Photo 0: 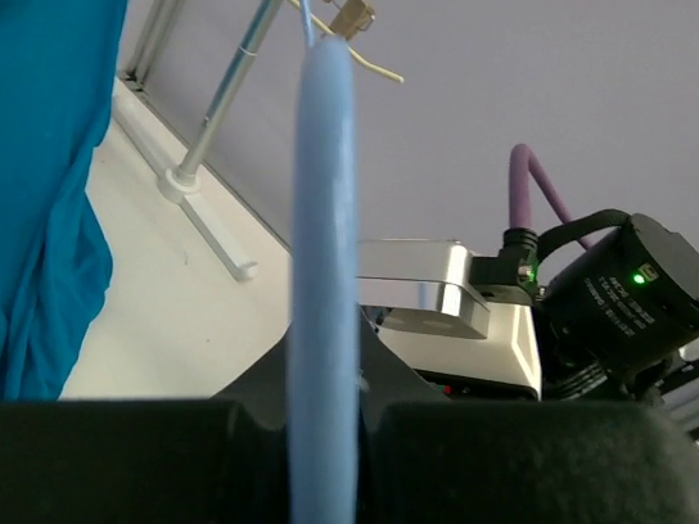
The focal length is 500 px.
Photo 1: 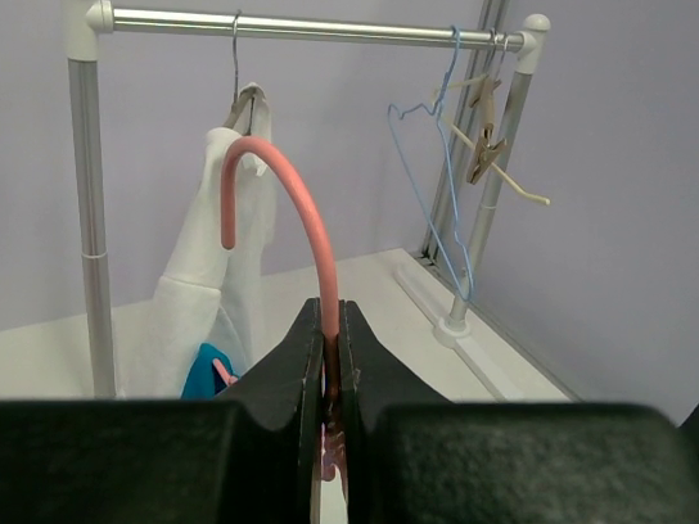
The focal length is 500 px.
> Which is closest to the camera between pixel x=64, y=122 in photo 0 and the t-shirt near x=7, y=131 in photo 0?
The t-shirt near x=7, y=131 in photo 0.
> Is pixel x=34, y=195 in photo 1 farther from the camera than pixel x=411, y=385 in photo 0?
Yes.
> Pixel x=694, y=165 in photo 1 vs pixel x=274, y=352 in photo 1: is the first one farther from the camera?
Yes.
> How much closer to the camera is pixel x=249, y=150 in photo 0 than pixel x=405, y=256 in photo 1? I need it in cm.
17.3 cm.
